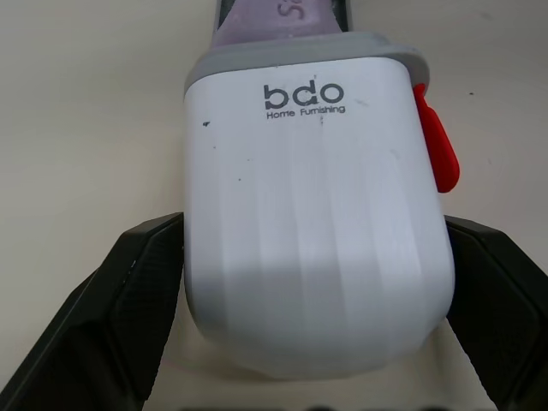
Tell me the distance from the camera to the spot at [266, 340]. 67 millimeters or so.
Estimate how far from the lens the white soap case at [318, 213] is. Its depth is about 72 millimeters.
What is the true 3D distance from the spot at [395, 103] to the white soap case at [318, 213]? That's roughly 36 millimeters.
